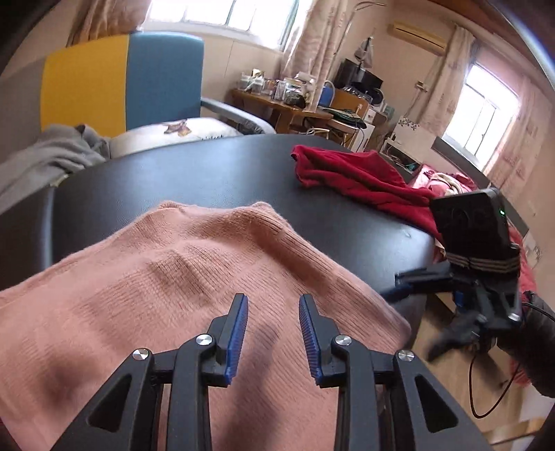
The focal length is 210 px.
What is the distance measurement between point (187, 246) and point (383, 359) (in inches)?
6.75

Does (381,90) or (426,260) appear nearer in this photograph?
(426,260)

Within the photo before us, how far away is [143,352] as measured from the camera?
2.50 inches

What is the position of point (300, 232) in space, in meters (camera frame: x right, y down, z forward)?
(0.039, -0.012, 0.296)

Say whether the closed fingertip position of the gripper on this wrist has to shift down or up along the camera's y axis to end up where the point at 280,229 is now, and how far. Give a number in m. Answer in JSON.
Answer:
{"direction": "up", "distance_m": 0.046}

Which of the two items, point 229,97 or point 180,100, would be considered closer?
point 180,100

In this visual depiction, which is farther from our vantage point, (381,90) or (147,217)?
(381,90)

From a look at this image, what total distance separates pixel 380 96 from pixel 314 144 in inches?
80.17

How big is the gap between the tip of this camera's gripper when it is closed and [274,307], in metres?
0.04

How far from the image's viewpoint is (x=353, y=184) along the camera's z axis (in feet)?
1.38

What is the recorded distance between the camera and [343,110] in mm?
1585

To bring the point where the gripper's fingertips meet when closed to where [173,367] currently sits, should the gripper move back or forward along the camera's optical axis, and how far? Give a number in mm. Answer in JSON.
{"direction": "back", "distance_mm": 71}

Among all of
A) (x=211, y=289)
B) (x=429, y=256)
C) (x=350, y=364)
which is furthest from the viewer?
(x=429, y=256)

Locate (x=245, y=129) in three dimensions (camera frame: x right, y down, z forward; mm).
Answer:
(-108, -442, 765)

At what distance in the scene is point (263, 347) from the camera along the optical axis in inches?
5.63

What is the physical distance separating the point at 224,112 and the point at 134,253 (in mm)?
829

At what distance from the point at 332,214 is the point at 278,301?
226mm

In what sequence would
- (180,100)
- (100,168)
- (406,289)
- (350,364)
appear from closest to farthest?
(350,364), (406,289), (100,168), (180,100)

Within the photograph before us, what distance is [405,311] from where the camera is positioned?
232mm

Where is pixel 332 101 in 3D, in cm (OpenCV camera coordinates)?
(59.2, -137.7, 171.8)

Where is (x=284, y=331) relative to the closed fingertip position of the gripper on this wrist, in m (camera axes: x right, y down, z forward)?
(0.009, 0.035, 0.024)

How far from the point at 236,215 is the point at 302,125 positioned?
126.4 cm

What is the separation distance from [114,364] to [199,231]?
14.7 cm

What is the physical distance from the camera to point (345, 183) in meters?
0.42

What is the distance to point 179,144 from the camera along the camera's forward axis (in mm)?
408

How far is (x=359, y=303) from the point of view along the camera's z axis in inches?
6.80

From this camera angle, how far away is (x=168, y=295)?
15.0 centimetres
